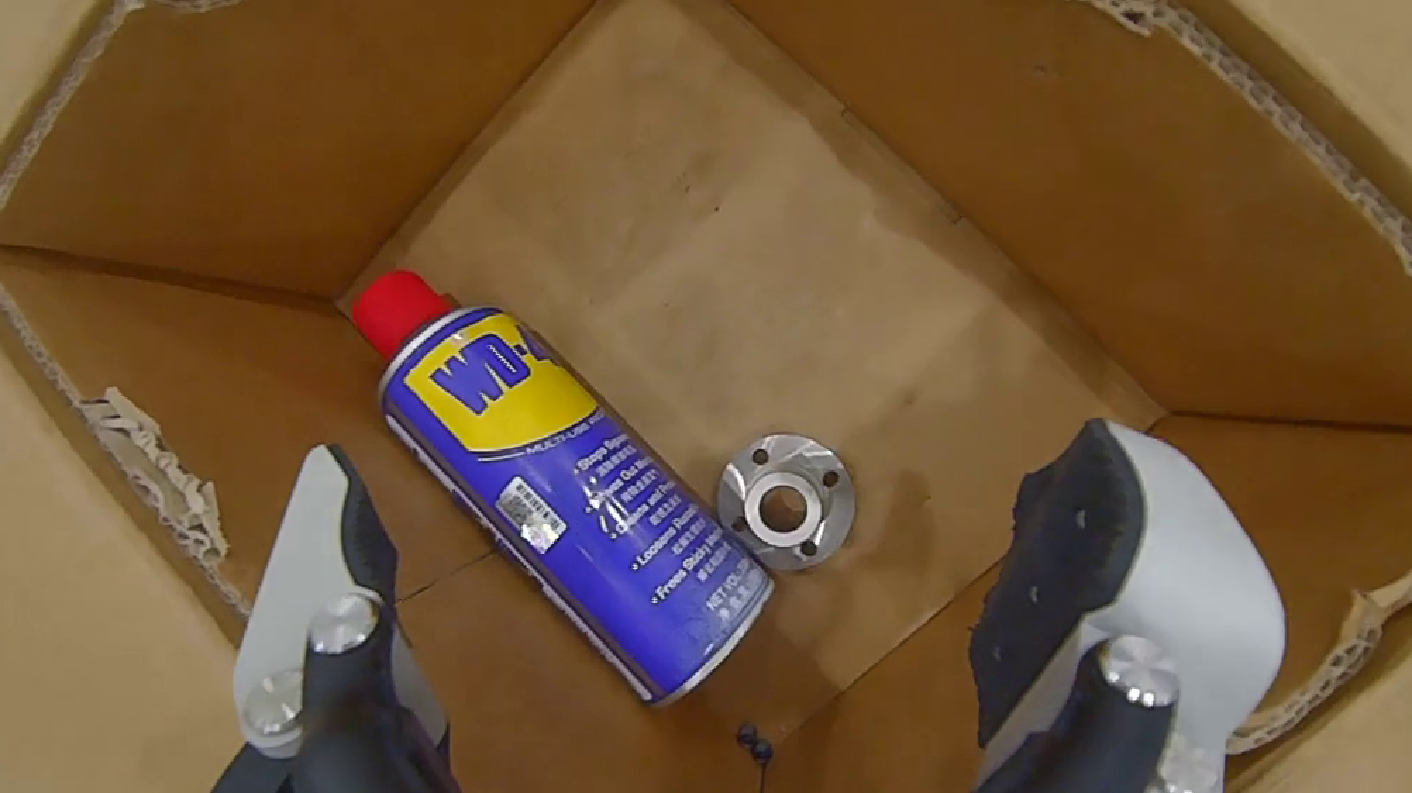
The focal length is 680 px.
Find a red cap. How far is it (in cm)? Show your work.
Position in the image: (400, 311)
Opposite edges: (362, 335), (428, 284)
Apparent size = sqrt((428 - 362)**2 + (335 - 284)**2) = 83 px
Real size ~ 3.2 cm
Distance = focal length * real size / apparent size = 680 * 3.2 / 83 = 26.2 cm
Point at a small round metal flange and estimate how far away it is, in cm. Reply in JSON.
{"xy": [787, 510], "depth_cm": 27.2}
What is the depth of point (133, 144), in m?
0.185
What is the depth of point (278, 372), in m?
0.237
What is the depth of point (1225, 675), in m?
0.069
